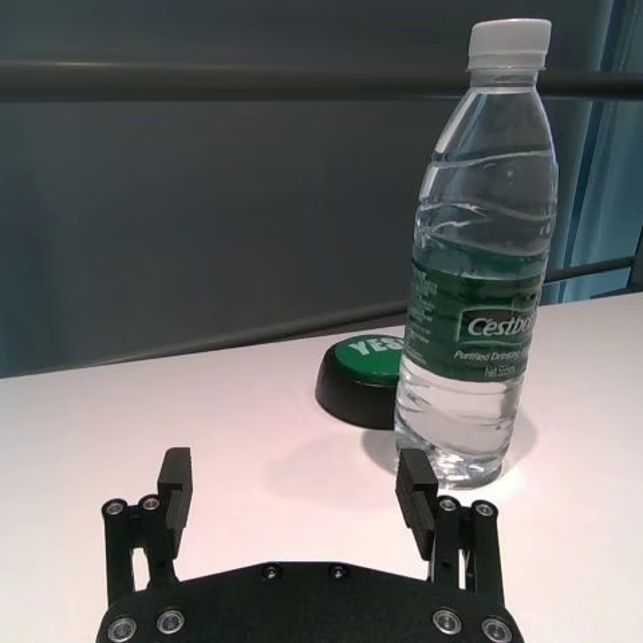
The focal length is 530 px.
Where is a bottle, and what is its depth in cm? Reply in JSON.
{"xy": [484, 217], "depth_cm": 22.8}
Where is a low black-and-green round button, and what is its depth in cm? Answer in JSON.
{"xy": [359, 371], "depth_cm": 33.6}
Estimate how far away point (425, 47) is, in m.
0.90
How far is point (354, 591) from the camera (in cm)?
10.1
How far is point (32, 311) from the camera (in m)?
0.80
